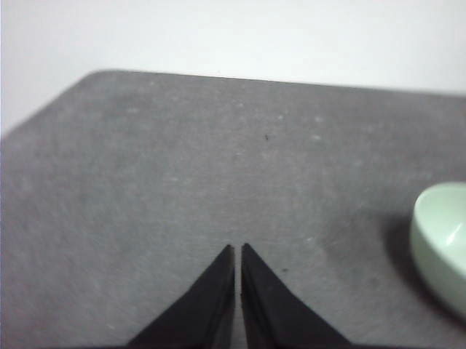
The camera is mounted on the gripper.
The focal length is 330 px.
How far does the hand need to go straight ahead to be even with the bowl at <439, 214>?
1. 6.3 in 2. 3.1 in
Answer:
1.
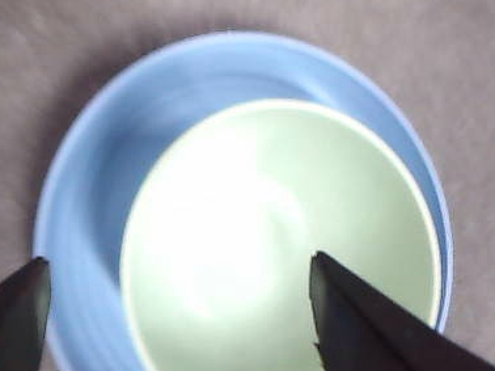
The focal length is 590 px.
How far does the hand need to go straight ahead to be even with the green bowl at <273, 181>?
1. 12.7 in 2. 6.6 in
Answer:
2.
